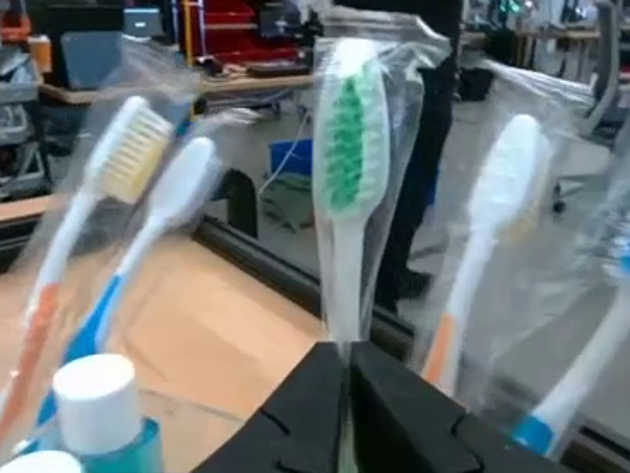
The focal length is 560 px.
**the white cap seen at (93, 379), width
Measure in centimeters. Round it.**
In reality, the white cap seen at (93, 379) is 2 centimeters wide.

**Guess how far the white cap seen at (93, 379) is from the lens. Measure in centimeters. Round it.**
Looking through the camera, the white cap seen at (93, 379) is about 16 centimeters away.

